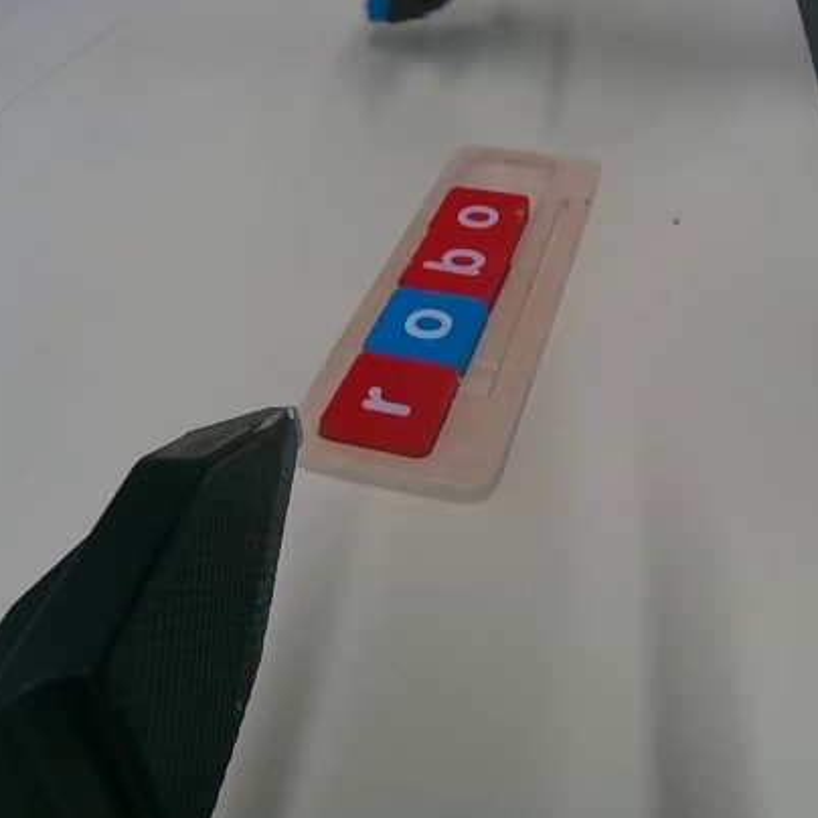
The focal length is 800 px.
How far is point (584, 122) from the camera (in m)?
0.38
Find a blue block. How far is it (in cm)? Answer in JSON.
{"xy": [434, 329], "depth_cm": 26.1}
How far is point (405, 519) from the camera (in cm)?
21.9
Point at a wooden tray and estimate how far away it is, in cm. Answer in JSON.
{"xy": [466, 464], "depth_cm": 23.0}
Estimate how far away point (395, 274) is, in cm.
29.7
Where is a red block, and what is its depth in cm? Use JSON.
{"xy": [389, 405], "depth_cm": 23.8}
